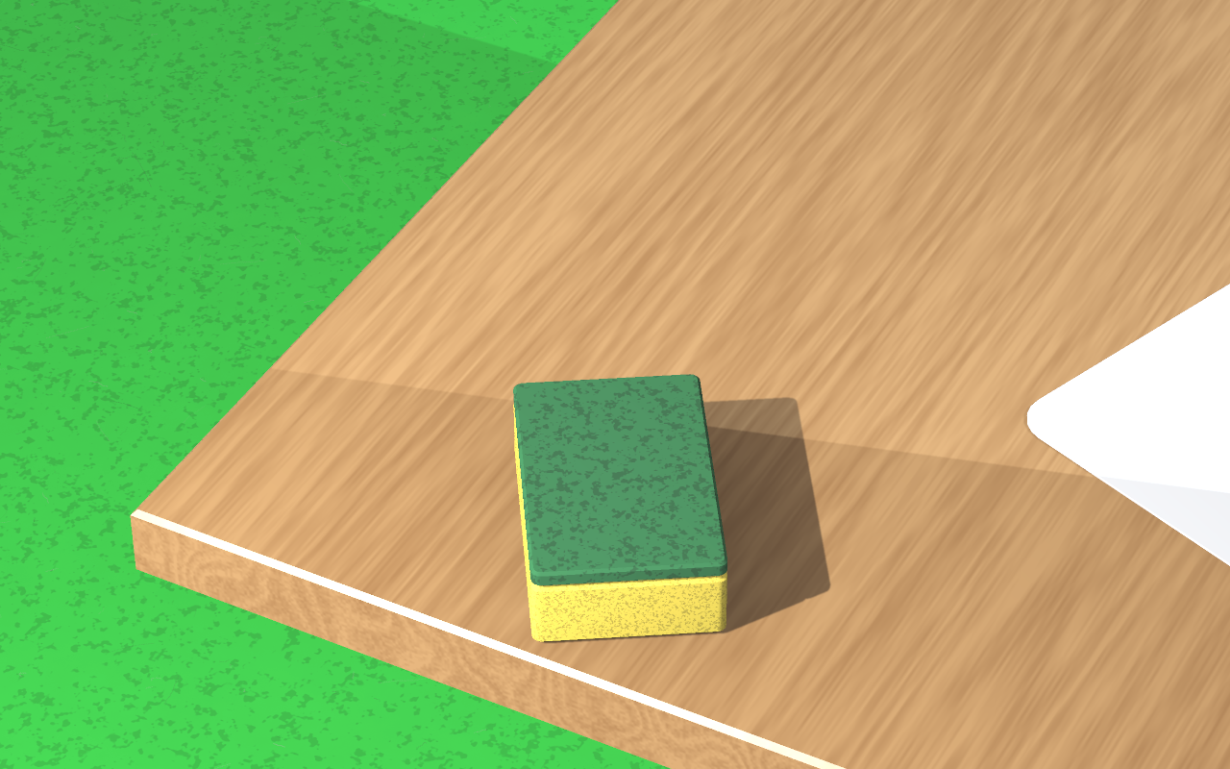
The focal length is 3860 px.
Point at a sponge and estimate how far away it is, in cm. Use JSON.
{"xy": [619, 508], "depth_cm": 128.2}
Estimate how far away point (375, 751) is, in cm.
241.5
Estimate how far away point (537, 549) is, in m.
1.27
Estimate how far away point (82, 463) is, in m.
2.63
